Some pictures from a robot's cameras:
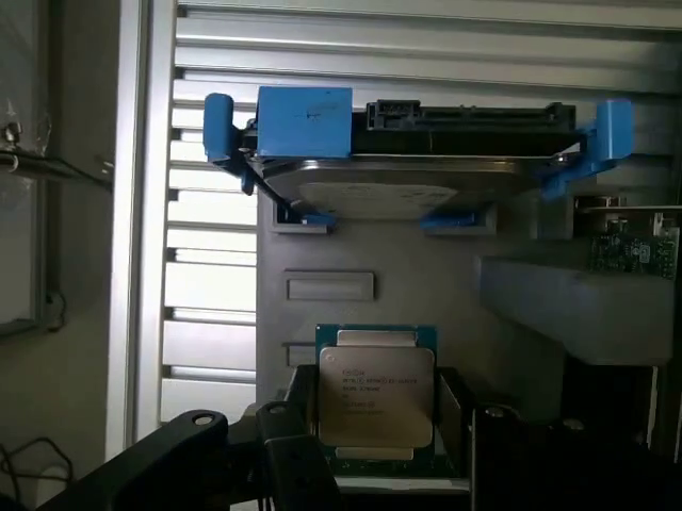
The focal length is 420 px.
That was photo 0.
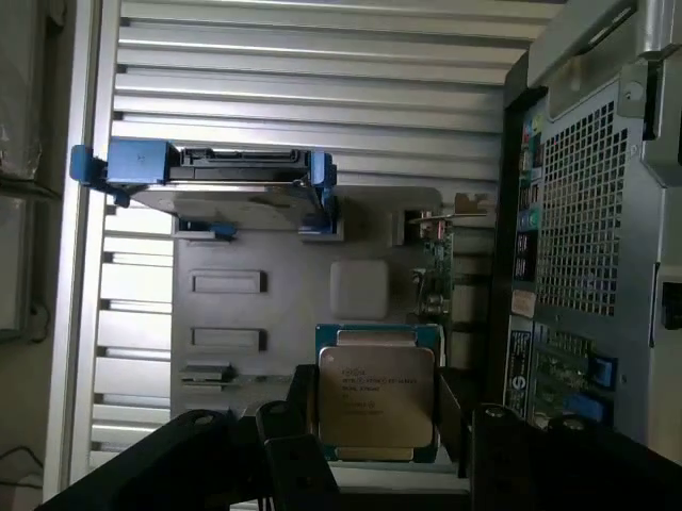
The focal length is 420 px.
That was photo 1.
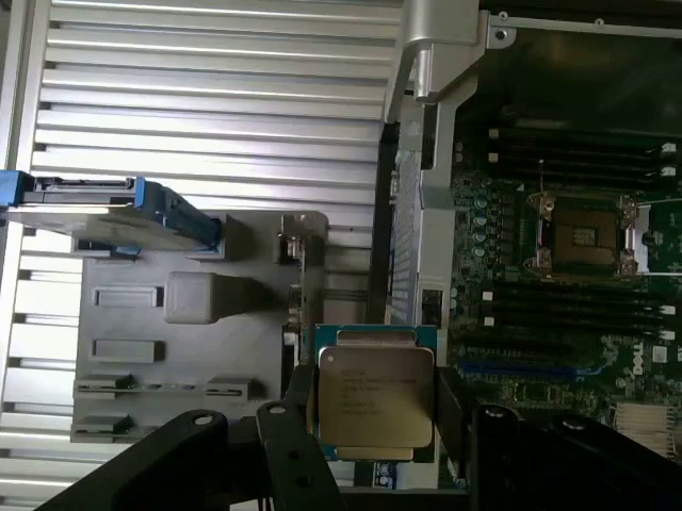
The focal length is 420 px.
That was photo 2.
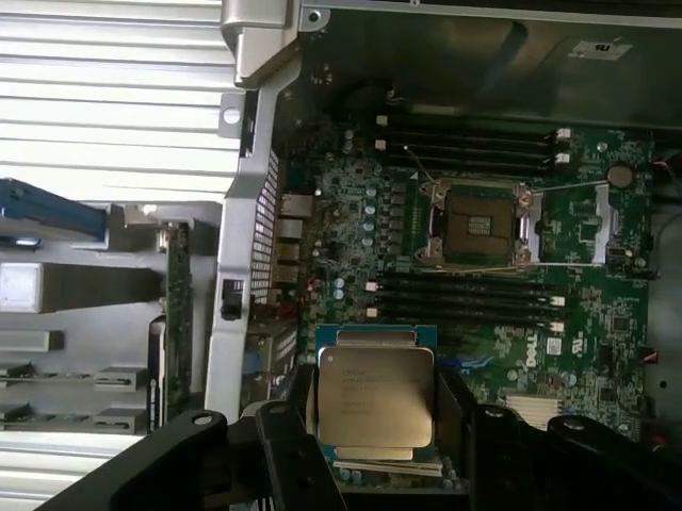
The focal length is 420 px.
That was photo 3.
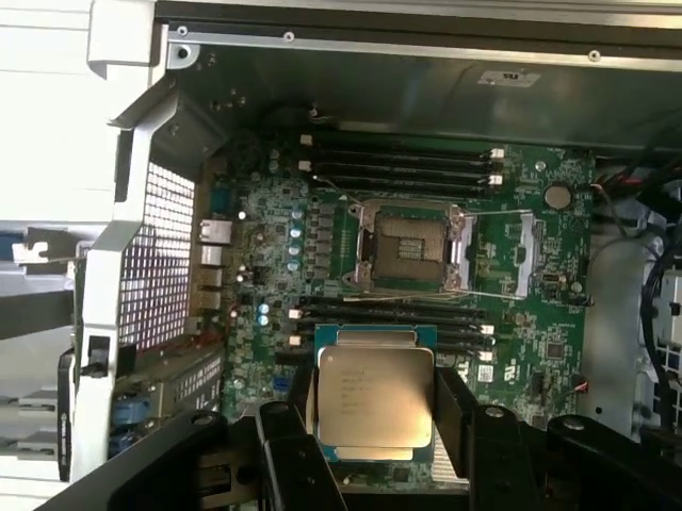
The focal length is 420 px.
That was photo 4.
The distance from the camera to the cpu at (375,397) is 13.6 cm.
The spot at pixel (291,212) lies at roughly 34.3 cm from the camera.
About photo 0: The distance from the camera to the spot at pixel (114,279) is 27.8 cm.
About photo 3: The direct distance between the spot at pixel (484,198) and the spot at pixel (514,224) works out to 3.3 cm.
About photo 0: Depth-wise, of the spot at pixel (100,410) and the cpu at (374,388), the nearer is the cpu at (374,388).
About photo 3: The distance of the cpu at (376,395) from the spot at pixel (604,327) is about 29.5 cm.
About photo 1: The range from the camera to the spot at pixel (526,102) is 30.6 cm.
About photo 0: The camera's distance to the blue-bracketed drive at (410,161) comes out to 12.2 cm.
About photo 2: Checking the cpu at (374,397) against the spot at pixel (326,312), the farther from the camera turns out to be the spot at pixel (326,312).
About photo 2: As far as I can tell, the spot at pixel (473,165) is 36.3 cm from the camera.
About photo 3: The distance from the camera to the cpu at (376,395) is 13.6 cm.
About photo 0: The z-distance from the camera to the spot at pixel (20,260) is 99.5 cm.
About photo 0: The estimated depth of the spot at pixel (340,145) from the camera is 11.4 cm.
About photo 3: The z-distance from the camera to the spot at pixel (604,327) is 34.4 cm.
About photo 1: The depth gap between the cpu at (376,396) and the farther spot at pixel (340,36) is 21.3 cm.
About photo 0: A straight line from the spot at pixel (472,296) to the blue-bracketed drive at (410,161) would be 16.8 cm long.
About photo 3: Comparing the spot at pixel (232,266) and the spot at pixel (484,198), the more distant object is the spot at pixel (484,198).
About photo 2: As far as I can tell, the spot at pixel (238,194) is 38.4 cm from the camera.
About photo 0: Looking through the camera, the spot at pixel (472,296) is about 26.8 cm away.
